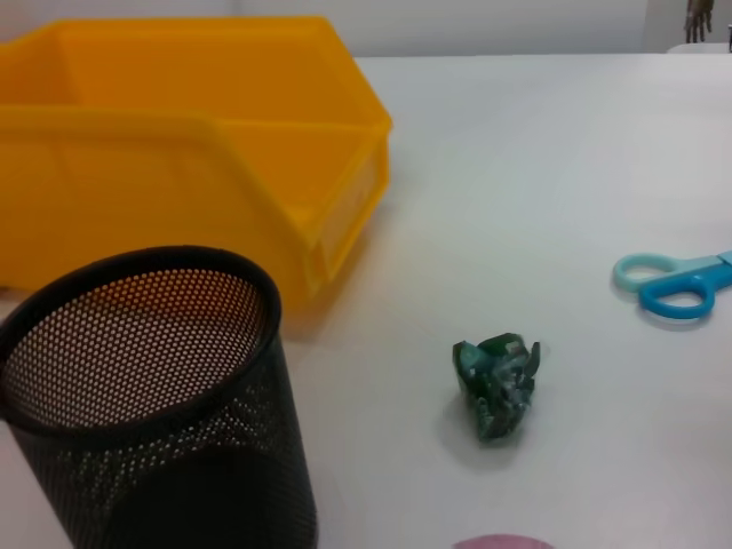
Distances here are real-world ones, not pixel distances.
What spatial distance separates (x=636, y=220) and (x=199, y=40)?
27.5 centimetres

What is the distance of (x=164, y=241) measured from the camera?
1.117ft

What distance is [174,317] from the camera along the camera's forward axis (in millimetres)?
243

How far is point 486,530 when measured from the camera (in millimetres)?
250

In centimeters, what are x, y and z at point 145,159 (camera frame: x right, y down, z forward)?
(-9.4, -5.2, 31.0)

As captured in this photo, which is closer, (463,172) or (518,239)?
(518,239)

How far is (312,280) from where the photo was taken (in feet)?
1.067

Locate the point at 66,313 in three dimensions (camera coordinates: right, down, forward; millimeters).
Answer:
(-93, 12, 224)

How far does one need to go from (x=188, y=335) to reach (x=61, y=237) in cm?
15.5

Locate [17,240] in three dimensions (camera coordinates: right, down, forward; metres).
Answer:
(-0.181, -0.020, 0.375)

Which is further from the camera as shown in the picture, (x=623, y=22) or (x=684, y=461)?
(x=623, y=22)

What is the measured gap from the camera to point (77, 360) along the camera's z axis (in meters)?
0.228

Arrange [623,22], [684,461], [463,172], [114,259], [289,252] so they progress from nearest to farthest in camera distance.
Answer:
[114,259] < [684,461] < [289,252] < [463,172] < [623,22]

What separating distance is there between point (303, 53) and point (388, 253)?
4.85 inches

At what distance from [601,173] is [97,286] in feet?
1.122

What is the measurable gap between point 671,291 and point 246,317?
0.733ft

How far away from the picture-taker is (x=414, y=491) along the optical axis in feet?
0.875

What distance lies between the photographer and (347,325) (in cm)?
35.5

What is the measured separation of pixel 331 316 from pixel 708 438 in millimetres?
179

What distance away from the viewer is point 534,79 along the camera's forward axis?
0.605 metres

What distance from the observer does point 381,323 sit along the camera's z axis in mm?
353

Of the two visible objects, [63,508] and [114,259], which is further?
[114,259]

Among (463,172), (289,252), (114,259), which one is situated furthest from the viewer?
(463,172)
